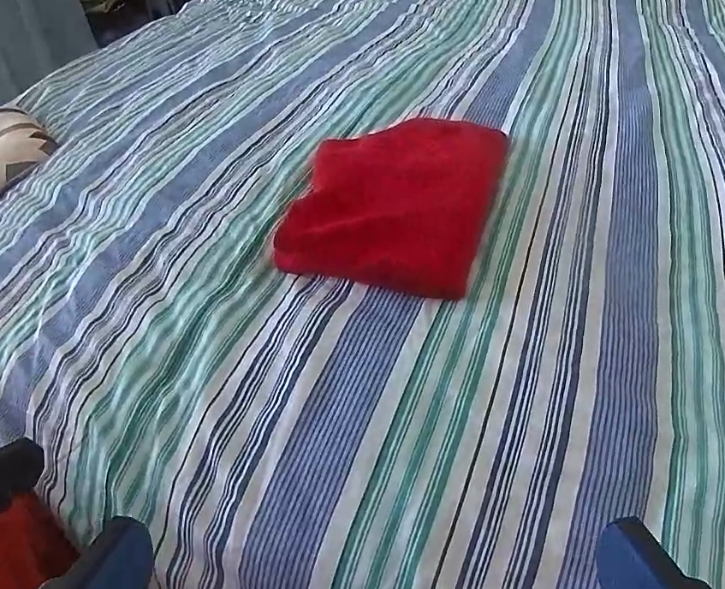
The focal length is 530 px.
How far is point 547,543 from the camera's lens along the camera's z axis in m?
0.284

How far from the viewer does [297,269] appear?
1.583ft

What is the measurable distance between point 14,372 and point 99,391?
12.2 cm

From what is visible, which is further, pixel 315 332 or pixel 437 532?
pixel 315 332

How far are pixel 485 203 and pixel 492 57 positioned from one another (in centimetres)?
46.3

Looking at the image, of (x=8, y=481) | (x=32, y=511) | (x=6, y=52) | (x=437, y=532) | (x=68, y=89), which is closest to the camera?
(x=8, y=481)

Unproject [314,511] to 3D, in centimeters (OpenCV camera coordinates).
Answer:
(-3.2, 14.1, 32.1)

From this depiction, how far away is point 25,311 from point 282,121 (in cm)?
42.1

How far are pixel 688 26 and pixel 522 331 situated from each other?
1106 millimetres

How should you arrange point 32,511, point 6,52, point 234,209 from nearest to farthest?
point 32,511 → point 234,209 → point 6,52

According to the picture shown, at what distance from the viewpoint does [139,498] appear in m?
0.350

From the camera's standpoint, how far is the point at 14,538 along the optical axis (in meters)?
0.319

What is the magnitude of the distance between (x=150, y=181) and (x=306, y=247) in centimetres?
29.9

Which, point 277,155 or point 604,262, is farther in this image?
point 277,155

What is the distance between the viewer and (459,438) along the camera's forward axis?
1.123 feet

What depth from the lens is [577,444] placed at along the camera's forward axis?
32.6cm

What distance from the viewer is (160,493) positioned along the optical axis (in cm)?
34.8

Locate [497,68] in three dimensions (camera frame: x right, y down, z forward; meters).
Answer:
(0.211, -0.366, 0.767)

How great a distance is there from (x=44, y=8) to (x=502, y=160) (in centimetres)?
197.9

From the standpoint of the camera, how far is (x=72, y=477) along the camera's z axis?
375 mm

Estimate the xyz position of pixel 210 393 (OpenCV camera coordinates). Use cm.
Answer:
(-12.0, 7.6, 39.6)

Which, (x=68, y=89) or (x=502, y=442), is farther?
(x=68, y=89)

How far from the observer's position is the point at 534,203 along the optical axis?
508 millimetres
